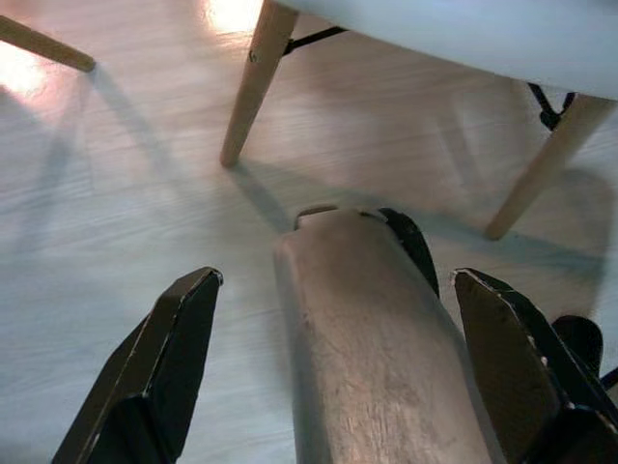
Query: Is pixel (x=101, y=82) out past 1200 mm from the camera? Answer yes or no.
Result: No.
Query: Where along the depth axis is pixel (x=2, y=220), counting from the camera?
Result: 513 mm.
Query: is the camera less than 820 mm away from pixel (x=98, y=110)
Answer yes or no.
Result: Yes.
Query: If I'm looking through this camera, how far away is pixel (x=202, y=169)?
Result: 518 mm.
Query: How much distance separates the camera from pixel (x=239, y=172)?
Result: 517 mm.
